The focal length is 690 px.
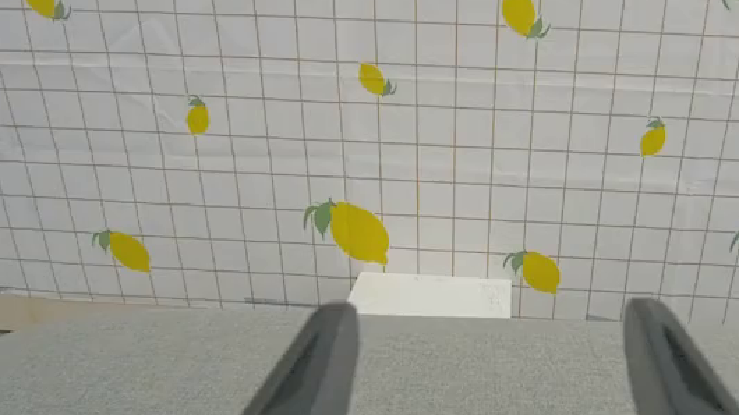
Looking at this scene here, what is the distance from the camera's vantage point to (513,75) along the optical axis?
858 mm

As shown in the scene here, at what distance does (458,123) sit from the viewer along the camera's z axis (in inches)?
35.17

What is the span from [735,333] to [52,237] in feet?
3.153

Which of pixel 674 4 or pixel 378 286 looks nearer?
pixel 674 4

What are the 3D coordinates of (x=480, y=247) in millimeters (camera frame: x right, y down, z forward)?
(155, 55, 948)

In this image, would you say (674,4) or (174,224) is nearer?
(674,4)

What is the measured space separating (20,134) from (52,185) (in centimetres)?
7.9

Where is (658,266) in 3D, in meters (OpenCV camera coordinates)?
(0.401, 0.080, 0.906)

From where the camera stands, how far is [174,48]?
0.927 metres

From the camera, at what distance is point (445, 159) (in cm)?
91.3

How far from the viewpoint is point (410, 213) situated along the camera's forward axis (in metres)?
0.951

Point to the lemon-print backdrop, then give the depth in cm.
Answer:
[441, 159], 91.4 cm

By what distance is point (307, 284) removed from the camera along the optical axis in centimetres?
102.3

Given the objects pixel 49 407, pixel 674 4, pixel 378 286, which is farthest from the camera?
pixel 378 286

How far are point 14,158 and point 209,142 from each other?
11.26 inches

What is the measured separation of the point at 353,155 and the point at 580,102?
0.304m

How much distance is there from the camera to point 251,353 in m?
0.428

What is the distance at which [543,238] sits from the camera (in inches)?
36.41
